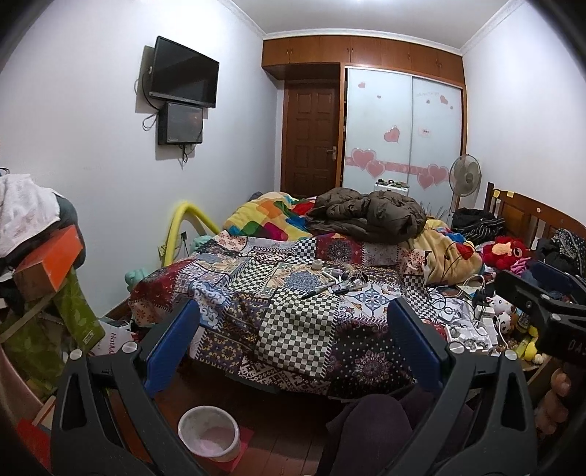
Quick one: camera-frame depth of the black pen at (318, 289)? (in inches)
26.5 inches
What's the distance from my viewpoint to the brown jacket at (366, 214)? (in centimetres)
92.7 centimetres
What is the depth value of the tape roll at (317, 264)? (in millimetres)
810 millimetres
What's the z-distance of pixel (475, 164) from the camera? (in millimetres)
1575 millimetres
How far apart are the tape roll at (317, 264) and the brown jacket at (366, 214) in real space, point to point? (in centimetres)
32.2 centimetres
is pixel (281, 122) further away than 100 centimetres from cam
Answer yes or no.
Yes
